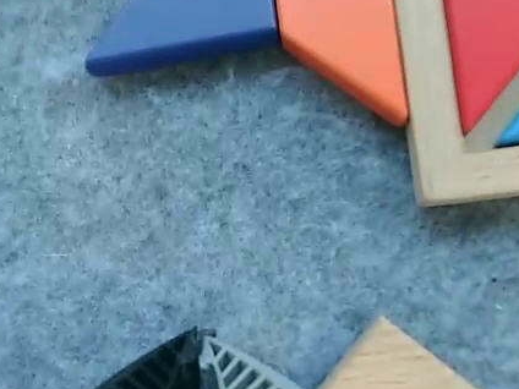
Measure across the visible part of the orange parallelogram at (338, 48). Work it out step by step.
Physical size: about 2.2 cm
Opposite edges: (293, 55), (398, 41)
Size in the image = sqrt((398 - 293)^2 + (55 - 41)^2) = 106 px
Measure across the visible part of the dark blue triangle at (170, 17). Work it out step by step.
Physical size: about 3.7 cm
Opposite edges: (111, 27), (273, 2)
Size in the image = sqrt((273 - 111)^2 + (27 - 2)^2) = 164 px
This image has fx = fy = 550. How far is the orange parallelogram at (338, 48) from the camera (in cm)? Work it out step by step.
Depth = focal length * physical size / size in the image = 550 * 2.2 / 106 = 11.4 cm
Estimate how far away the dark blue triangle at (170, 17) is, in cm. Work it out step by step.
Depth = focal length * physical size / size in the image = 550 * 3.7 / 164 = 12.4 cm
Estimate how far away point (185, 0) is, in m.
0.127
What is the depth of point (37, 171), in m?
0.136
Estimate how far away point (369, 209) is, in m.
0.124
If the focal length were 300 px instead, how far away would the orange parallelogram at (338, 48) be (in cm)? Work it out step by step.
Depth = focal length * physical size / size in the image = 300 * 2.2 / 106 = 6.2 cm
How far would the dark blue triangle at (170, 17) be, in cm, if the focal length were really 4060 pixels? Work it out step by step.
Depth = focal length * physical size / size in the image = 4060 * 3.7 / 164 = 91.6 cm
